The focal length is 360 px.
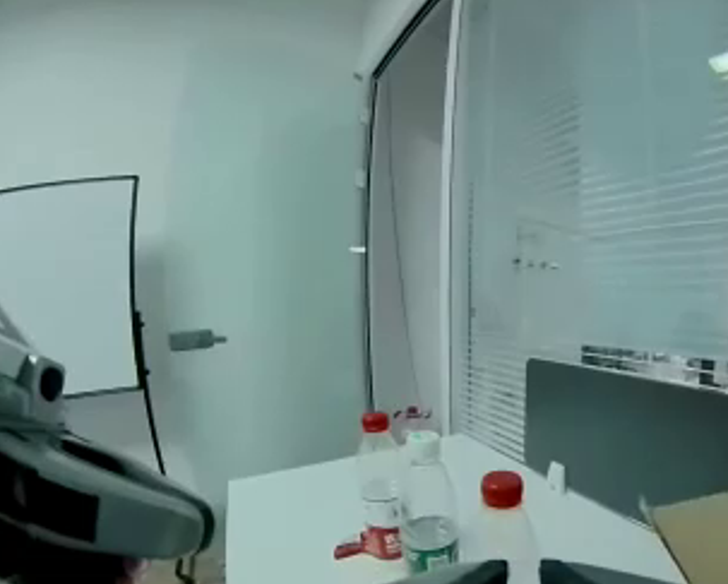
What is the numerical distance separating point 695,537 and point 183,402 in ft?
6.043

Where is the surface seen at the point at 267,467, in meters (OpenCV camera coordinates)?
(-0.506, 0.800, 1.699)

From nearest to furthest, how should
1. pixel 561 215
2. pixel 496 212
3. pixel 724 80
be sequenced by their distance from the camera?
pixel 724 80 < pixel 561 215 < pixel 496 212

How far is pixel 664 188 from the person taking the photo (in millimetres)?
455

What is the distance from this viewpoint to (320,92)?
1.936 meters

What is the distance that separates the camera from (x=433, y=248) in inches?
92.62

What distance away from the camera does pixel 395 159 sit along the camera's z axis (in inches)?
91.23

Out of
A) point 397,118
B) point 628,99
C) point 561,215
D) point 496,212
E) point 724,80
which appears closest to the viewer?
point 724,80

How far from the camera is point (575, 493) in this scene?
50.6 centimetres

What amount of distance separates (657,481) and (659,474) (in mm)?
14

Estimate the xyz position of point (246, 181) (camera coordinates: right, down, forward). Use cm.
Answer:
(-54.8, -50.4, 179.1)

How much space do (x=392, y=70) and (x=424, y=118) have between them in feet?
1.750

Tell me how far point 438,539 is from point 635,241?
22.04 inches

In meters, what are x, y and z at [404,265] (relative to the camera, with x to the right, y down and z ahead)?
(0.241, -0.164, 2.284)

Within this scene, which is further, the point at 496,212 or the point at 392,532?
the point at 496,212

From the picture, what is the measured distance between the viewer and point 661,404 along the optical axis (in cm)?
36.6

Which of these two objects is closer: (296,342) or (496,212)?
(496,212)

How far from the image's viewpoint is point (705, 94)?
379 mm

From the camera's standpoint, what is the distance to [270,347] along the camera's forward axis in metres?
1.761

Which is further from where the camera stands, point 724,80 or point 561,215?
point 561,215

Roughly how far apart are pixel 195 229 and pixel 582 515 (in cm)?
178.8

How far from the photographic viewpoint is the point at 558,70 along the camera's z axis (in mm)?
690

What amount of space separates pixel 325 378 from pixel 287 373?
187mm
